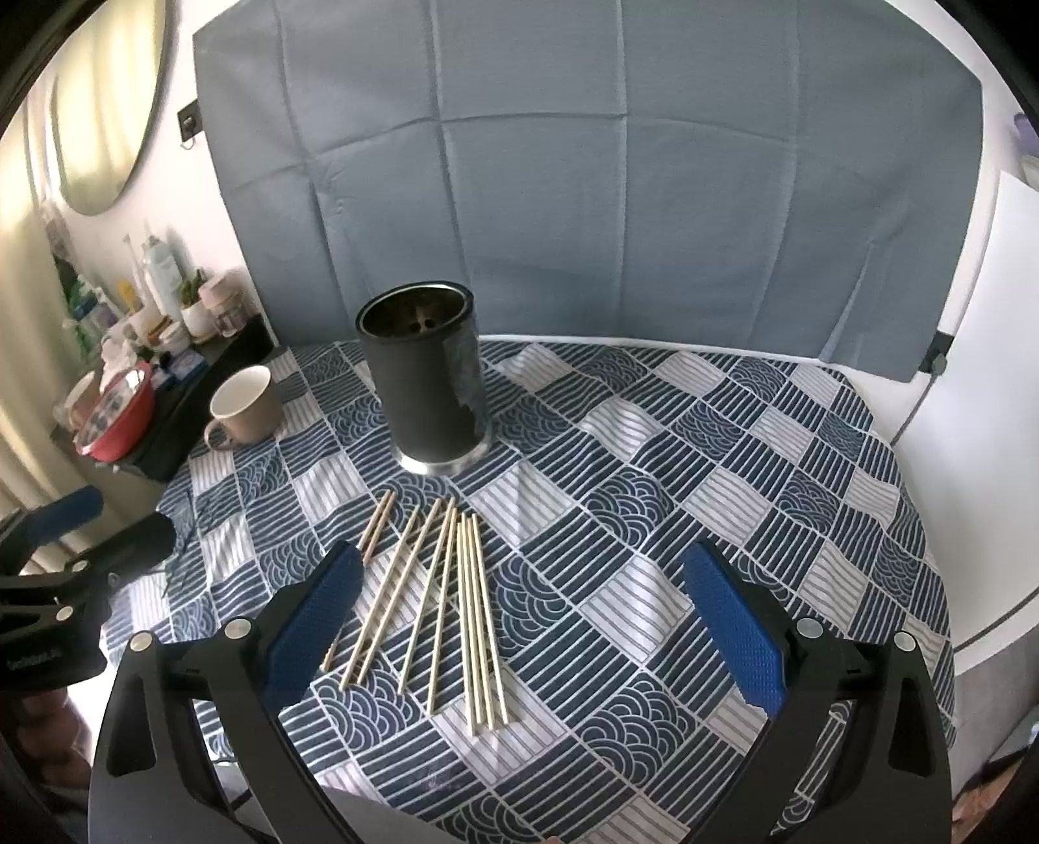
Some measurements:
<question>Please say whether the dark cylindrical holder near (409, 371) is narrow enough for gripper fingers that open to 20 cm. Answer yes or no.</question>
<answer>yes</answer>
<question>The patterned blue-and-white cloth near (625, 455) stays where it is. Does the dark cylindrical holder near (409, 371) need to be moved left or right to reach it?</question>
<answer>right</answer>
<question>Across the image, toward the beige mug, which way does the patterned blue-and-white cloth near (625, 455) need to go? Left or right?</question>
<answer>left</answer>
